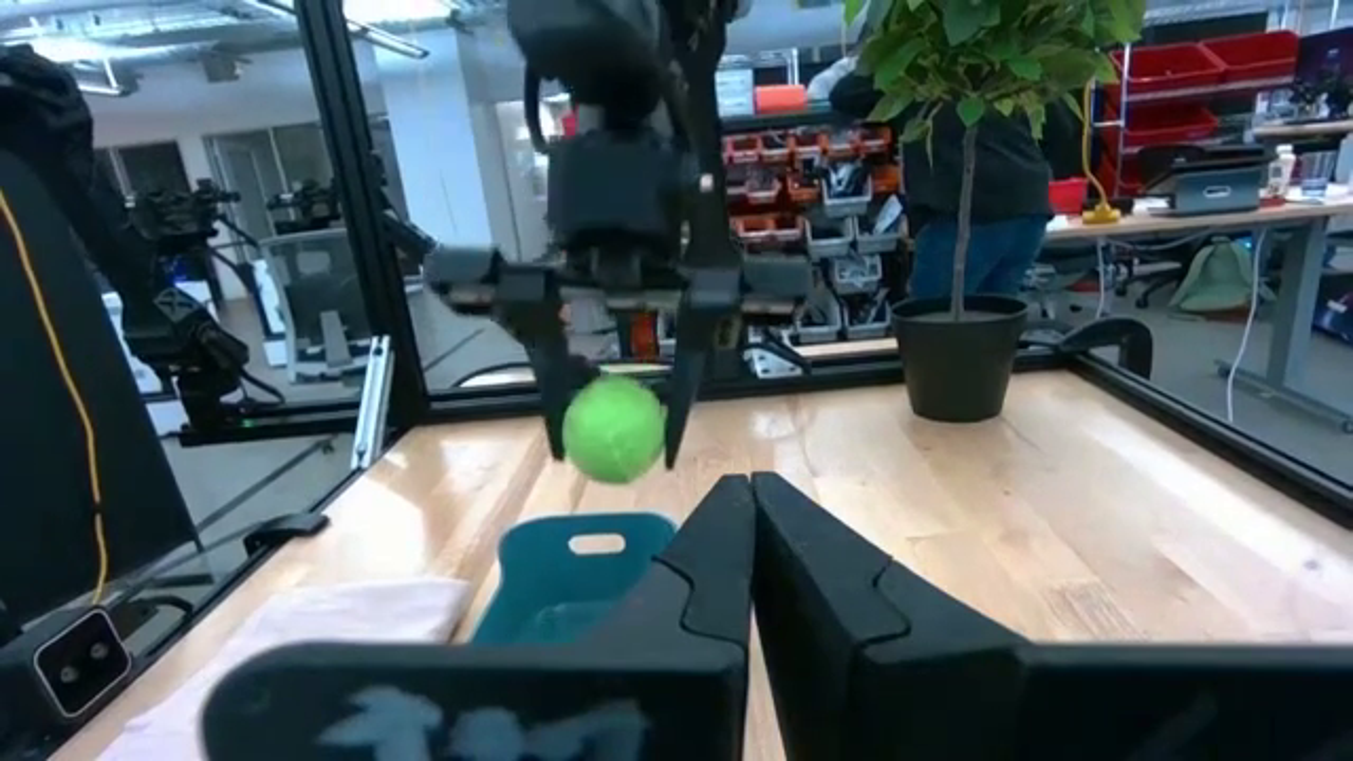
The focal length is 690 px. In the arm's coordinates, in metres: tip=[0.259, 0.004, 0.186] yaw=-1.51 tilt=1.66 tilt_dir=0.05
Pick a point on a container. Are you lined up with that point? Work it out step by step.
Container: at (565, 582)
Where the gripper would land, going straight down: below the image
Gap right in the image ~ -0.097 m
Gap up in the image ~ 0.258 m
Image right, in the arm's axes = (cos(yaw), sin(yaw)) = (cos(-1.51), sin(-1.51)) = (0.061, -0.998)
Image up, in the arm's axes = (-sin(yaw), cos(yaw)) = (0.998, 0.061)
Move = gap right * image right + gap up * image up = -0.097 * (0.061, -0.998) + 0.258 * (0.998, 0.061) = (0.252, 0.113) m
Goal = tip + move = (0.259, 0.004) + (0.252, 0.113) = (0.511, 0.117) m
Length of the move = sqrt(0.252**2 + 0.113**2) = 0.276 m
Lined up (within 0.02 m)? 0.276 >= 0.02, so no
